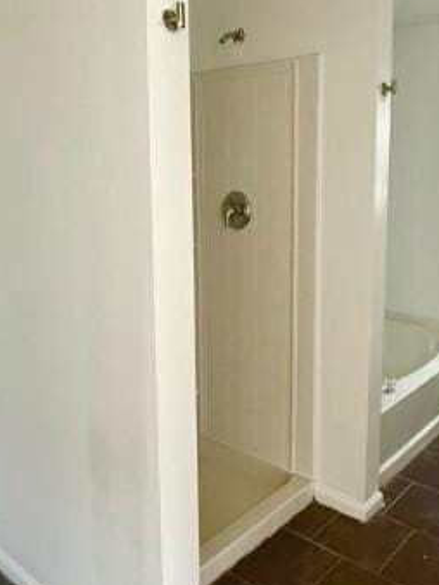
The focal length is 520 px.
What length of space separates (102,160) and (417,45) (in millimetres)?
2742

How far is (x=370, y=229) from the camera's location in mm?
1911

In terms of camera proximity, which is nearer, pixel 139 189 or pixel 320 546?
pixel 139 189

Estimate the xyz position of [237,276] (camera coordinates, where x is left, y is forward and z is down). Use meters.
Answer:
(-0.11, 2.51, -0.09)

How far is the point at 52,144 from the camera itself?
1483 millimetres

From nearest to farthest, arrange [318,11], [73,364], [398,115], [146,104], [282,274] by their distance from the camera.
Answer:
[146,104]
[73,364]
[318,11]
[282,274]
[398,115]

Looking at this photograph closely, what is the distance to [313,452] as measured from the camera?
7.60 feet

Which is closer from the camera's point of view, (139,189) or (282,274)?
(139,189)

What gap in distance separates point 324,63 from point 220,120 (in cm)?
63

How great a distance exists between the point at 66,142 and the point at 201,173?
1200mm

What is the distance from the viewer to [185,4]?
117 centimetres

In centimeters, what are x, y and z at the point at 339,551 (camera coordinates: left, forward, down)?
(-47, 199, 97)

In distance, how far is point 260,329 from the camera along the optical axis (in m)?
2.45

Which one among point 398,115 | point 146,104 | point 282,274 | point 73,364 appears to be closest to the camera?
point 146,104

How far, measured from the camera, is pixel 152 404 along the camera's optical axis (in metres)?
1.32

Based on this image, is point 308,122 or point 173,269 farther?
point 308,122

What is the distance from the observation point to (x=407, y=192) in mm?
3380

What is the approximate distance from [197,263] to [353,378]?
103 cm

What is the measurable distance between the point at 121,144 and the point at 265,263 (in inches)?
47.1

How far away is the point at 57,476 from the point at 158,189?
1.00 metres

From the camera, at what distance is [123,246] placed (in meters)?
1.31

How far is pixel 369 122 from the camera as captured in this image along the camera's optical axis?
6.01 ft

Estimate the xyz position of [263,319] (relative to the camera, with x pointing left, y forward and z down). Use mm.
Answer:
(-226, 2417, 110)
